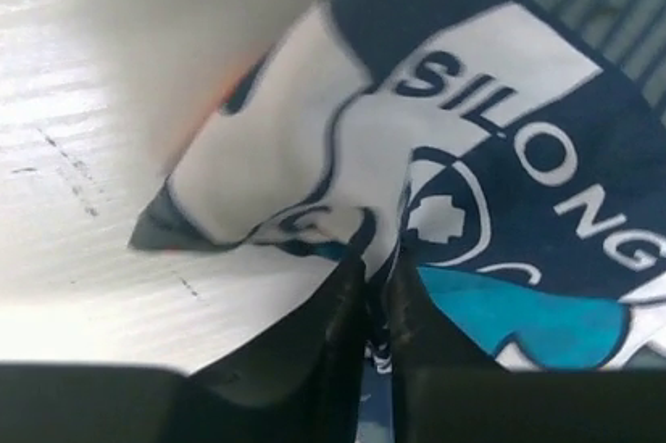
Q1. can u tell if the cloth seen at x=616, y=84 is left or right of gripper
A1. Going by the photo, right.

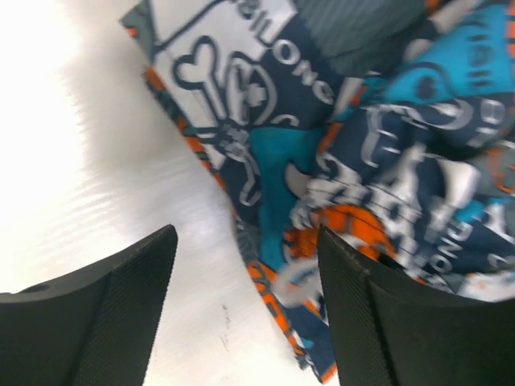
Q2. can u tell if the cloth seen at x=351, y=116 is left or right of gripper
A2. Going by the photo, right.

